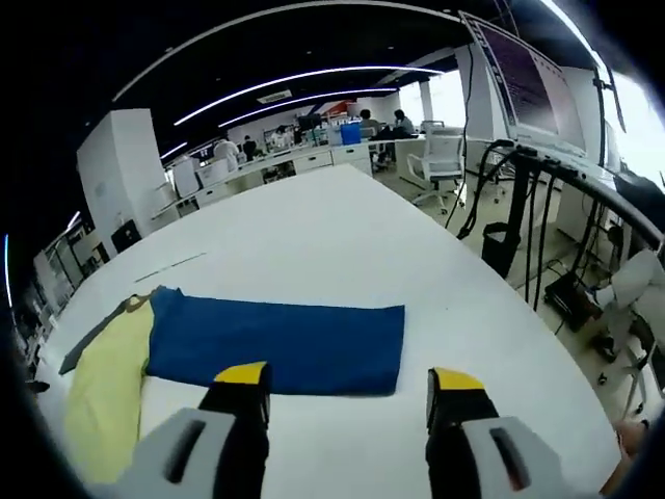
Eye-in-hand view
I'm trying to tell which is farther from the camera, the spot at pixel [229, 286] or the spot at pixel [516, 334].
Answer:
spot at pixel [229, 286]
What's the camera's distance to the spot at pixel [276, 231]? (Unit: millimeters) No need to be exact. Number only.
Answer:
445
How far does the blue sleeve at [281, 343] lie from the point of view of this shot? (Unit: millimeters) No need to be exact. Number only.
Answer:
205
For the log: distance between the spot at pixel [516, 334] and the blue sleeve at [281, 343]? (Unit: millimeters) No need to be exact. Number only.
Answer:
234
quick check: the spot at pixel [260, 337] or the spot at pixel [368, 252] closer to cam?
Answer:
spot at pixel [260, 337]
